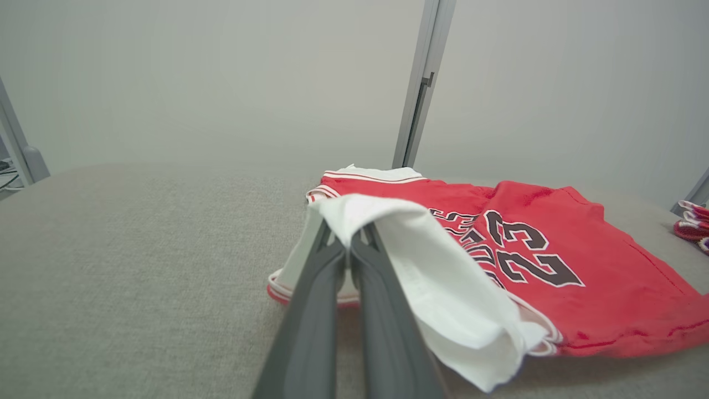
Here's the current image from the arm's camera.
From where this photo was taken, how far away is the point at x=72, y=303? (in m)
0.19 m

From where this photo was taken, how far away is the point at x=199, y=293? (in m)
0.21 m

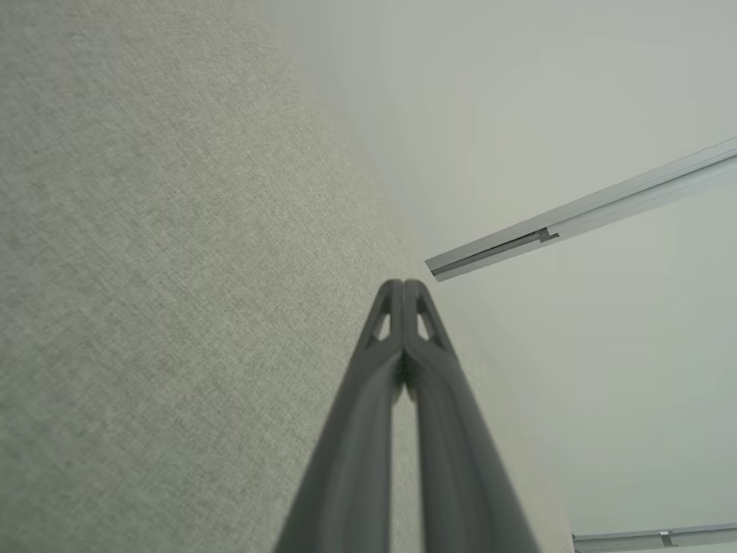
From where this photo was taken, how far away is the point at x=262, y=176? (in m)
0.25 m

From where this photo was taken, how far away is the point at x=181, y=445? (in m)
0.16 m

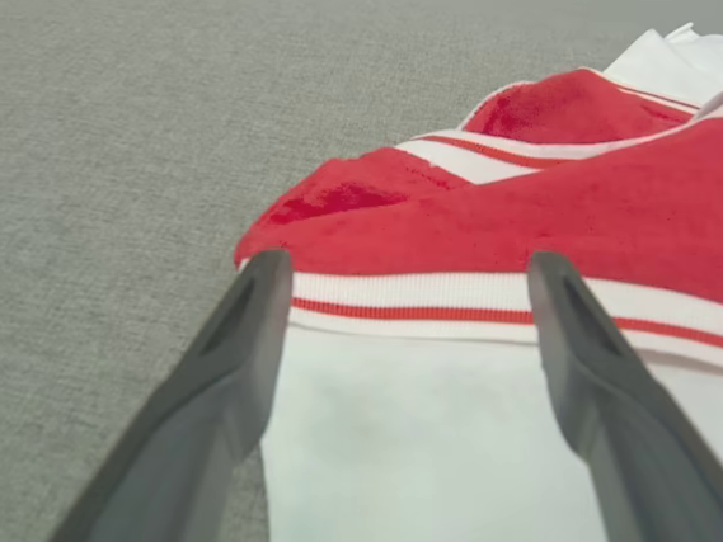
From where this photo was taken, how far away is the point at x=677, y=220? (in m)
0.15 m

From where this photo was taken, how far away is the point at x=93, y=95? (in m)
0.25 m

